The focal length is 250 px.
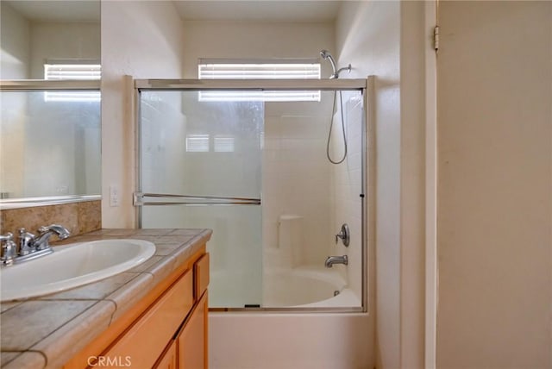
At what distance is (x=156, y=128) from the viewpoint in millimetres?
1698

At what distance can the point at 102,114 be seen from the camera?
1.24 meters

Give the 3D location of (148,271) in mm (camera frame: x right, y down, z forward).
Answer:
(-317, 216, 613)

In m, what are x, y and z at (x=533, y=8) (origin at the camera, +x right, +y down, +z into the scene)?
(1.11, -0.76, 1.06)

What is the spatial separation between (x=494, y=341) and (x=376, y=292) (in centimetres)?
51

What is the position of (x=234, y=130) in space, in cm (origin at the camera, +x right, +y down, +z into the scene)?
(-32, -41, 188)

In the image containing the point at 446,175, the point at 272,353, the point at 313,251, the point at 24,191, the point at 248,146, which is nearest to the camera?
the point at 24,191

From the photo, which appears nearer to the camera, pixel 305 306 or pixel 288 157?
pixel 305 306

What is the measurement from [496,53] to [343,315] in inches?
57.3

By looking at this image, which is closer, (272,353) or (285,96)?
(272,353)

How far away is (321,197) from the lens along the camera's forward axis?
2363 mm

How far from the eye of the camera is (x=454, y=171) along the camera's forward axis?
3.54 ft

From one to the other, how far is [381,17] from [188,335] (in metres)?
1.70

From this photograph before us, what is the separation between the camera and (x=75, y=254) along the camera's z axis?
82cm

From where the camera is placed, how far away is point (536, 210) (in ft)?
3.51

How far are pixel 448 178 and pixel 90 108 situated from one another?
1677 mm

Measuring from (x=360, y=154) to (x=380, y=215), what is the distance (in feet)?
1.37

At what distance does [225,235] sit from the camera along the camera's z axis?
190cm

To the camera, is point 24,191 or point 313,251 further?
point 313,251

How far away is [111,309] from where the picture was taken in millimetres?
450

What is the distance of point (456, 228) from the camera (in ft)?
3.56

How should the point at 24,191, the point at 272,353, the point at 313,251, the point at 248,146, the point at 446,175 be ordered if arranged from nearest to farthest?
the point at 24,191 < the point at 446,175 < the point at 272,353 < the point at 248,146 < the point at 313,251

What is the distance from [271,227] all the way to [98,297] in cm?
191
